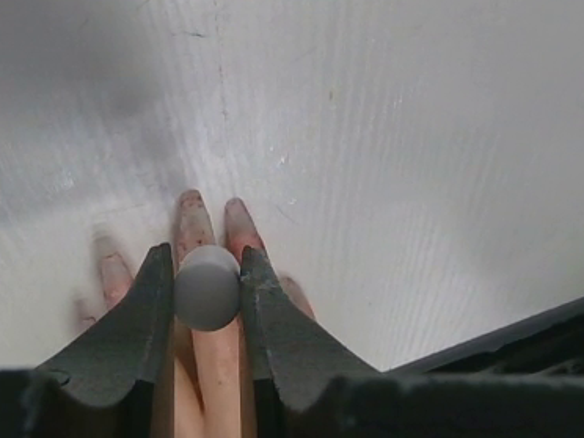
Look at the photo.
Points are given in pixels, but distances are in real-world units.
Quick check: how far is the spot at pixel (413,295) from the spot at pixel (201,21)?
=> 18.0 cm
nearer the camera? the spot at pixel (534,62) or the spot at pixel (52,138)
=> the spot at pixel (52,138)
Now determine: the spot at pixel (91,272) or the spot at pixel (201,21), which is farther from the camera?
=> the spot at pixel (91,272)
From this vantage point, how far off is the spot at pixel (419,27)?
=> 17.7 cm
how far between the spot at pixel (91,272) and the spot at pixel (52,138)
=> 5.5 cm
hey which is further back, the spot at pixel (212,295) or the spot at pixel (413,295)
=> the spot at pixel (413,295)
How far is the spot at pixel (212,295) to the spot at pixel (419,27)?
=> 10.0 cm
